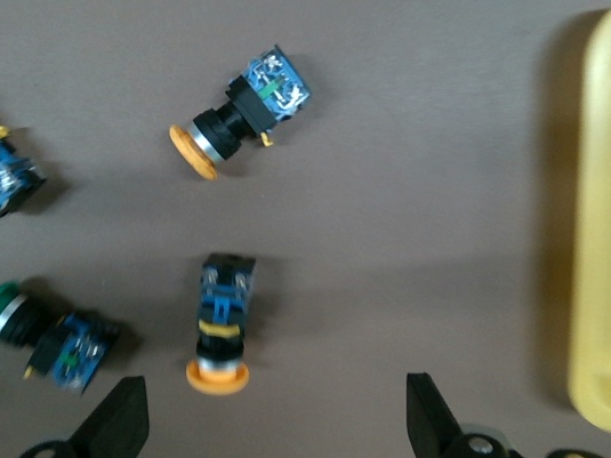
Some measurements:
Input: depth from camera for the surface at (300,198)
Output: 27.9 centimetres
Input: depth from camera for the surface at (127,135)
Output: 26.9 centimetres
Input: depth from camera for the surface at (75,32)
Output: 25.6 centimetres
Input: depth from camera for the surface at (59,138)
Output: 26.9 centimetres
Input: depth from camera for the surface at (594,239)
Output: 25.6 centimetres
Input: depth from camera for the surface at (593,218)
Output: 25.4 centimetres
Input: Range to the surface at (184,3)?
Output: 25.4 centimetres
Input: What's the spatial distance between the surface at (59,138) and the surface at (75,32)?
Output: 6.3 centimetres
